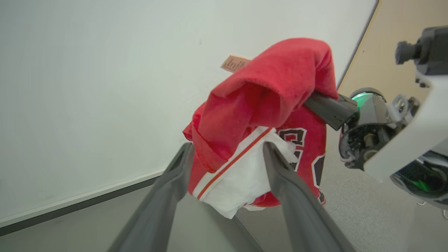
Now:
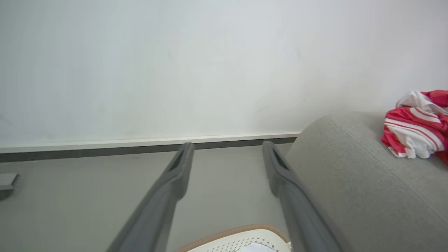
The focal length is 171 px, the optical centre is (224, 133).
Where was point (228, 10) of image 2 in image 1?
[125, 70]
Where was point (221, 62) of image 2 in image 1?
[131, 112]
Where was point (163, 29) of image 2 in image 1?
[62, 97]
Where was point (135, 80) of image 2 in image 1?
[42, 147]
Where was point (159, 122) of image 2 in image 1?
[80, 178]
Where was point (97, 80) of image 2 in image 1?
out of view
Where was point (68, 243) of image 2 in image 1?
out of view
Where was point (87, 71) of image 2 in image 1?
out of view
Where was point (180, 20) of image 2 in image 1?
[77, 86]
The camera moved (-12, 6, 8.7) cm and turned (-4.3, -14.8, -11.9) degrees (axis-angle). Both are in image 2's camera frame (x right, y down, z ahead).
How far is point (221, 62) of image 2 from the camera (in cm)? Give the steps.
Same point in image 1: (131, 112)
Lens distortion: small
With the camera's turn undone = (131, 112) rotated by (4.3, 14.8, 11.9) degrees = (188, 88)
Disparity in x = 188 - 221 = -33 px
Pixels from centre = 188 - 224 = -36 px
Depth = (focal length · move right - pixels from centre · move ahead) / disparity = (171 · (-12) - (-36) · 8.7) / (-33) = (-2052 - (-313.2)) / (-33) = -1738.8 / (-33) = 52.7 cm
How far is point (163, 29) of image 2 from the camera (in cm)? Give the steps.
Same point in image 1: (62, 97)
Lens distortion: too large to triangulate
Depth by eye ≈ 43.5 cm
